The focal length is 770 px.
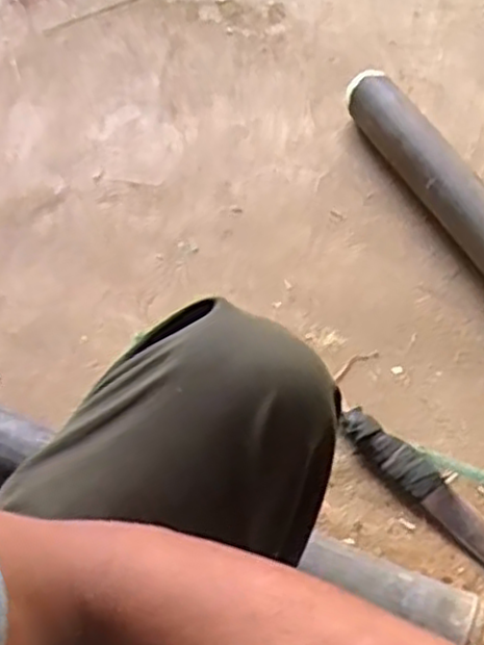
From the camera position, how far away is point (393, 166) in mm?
854

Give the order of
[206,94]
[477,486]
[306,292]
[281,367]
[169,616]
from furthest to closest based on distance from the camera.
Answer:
[206,94] > [306,292] > [477,486] > [281,367] > [169,616]

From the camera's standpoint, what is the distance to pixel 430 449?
2.384ft

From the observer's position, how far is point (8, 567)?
261 millimetres

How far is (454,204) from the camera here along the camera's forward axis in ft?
2.63

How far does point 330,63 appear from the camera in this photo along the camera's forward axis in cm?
97.6

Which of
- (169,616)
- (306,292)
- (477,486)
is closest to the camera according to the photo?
(169,616)

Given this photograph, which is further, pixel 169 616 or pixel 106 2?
pixel 106 2

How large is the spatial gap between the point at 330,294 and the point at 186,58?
1.239 feet

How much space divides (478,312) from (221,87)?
41.0 centimetres

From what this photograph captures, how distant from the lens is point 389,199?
86.2 cm

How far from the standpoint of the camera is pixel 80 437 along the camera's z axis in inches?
15.40

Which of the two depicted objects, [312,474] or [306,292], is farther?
[306,292]

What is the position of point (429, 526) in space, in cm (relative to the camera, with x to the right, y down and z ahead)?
(17.0, 18.6, 69.2)

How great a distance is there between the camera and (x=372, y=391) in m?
0.76

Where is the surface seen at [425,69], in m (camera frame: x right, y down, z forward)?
(0.232, -0.320, 0.972)

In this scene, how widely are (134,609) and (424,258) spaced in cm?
63.2

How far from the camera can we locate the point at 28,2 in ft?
3.40

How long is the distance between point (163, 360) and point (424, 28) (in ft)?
2.56

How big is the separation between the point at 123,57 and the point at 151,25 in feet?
0.24

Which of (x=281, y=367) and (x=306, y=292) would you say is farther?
(x=306, y=292)

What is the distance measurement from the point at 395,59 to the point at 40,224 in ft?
1.61

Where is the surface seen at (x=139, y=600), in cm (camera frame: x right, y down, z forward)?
(-3.6, 9.8, 27.1)
